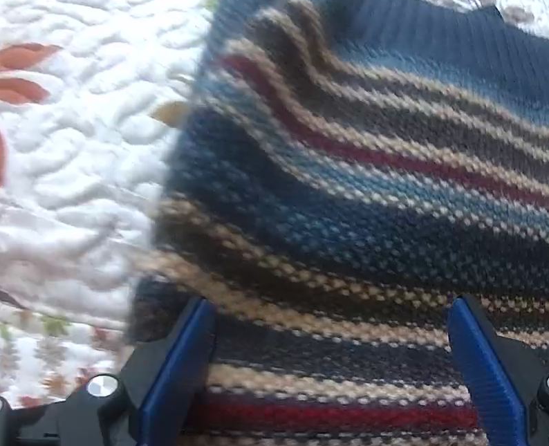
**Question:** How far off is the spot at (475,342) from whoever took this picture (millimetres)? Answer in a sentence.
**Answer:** The depth at the spot at (475,342) is 92 mm.

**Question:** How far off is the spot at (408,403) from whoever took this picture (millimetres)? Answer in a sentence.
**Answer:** The depth at the spot at (408,403) is 131 mm.

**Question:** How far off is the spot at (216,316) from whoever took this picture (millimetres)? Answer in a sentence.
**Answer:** The depth at the spot at (216,316) is 126 mm.

